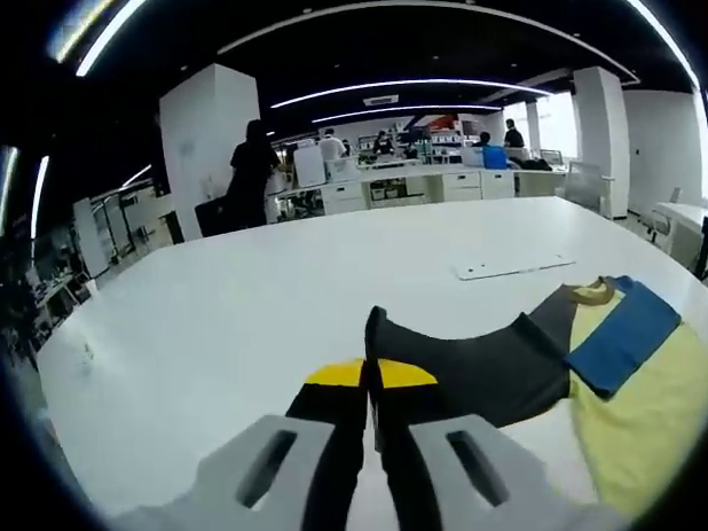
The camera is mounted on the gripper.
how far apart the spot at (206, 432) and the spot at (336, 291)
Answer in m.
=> About 0.330m apart.
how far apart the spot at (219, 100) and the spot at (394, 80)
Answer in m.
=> About 3.735m apart.
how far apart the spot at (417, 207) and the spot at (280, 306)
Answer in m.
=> About 0.702m apart.
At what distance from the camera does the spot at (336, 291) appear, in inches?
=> 17.8in.
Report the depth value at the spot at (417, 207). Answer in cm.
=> Around 92.7cm.
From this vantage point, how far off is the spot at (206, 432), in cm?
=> The spot at (206, 432) sits about 19.5cm away.
